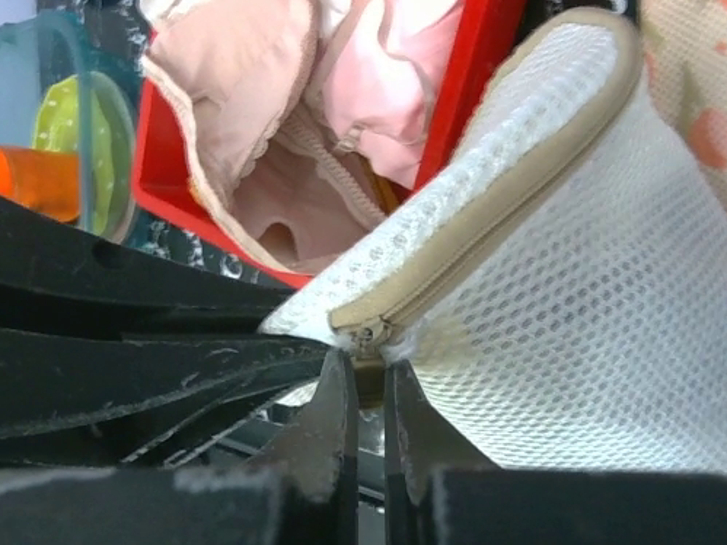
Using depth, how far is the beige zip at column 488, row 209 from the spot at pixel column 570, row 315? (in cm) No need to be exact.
I get 4 centimetres.
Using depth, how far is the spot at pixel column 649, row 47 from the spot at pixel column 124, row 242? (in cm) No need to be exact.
I get 54 centimetres.
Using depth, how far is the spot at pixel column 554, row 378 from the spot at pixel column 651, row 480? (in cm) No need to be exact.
I get 13 centimetres.
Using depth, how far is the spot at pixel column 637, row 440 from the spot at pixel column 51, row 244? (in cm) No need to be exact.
I get 17 centimetres.
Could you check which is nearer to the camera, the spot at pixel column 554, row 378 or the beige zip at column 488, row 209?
That's the beige zip at column 488, row 209.
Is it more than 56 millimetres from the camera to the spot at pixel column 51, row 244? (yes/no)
yes
